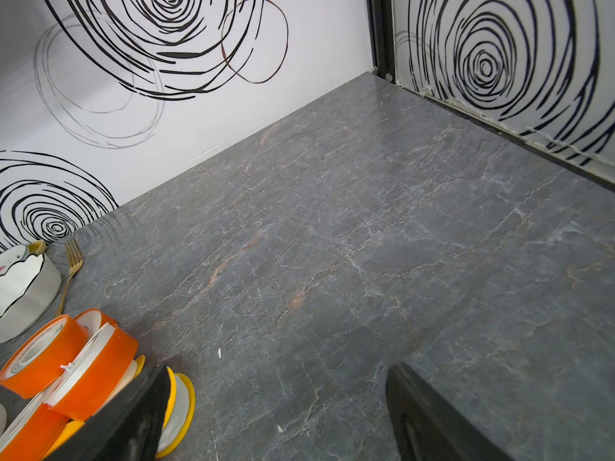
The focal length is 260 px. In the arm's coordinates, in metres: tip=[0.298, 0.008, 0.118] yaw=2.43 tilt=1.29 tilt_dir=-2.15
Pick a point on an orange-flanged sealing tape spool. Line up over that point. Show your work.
Orange-flanged sealing tape spool: at (55, 344)
Going straight down, the gripper lands at: (348, 436)
Gap right in the picture ≈ -0.253 m
Gap up in the picture ≈ 0.070 m
Picture right, in the arm's axes = (cos(yaw), sin(yaw)) = (cos(2.43), sin(2.43)) = (-0.757, 0.653)
Picture up, in the arm's axes = (-sin(yaw), cos(yaw)) = (-0.653, -0.757)
Move = gap right × picture right + gap up × picture up = -0.253 × (-0.757, 0.653) + 0.070 × (-0.653, -0.757) = (0.146, -0.218) m
Goal = tip + move = (0.298, 0.008) + (0.146, -0.218) = (0.444, -0.210) m
Length of the move = √(0.146² + (-0.218)²) = 0.262 m
Lined up before moving (within 0.02 m)? 0.262 ≥ 0.02, so no
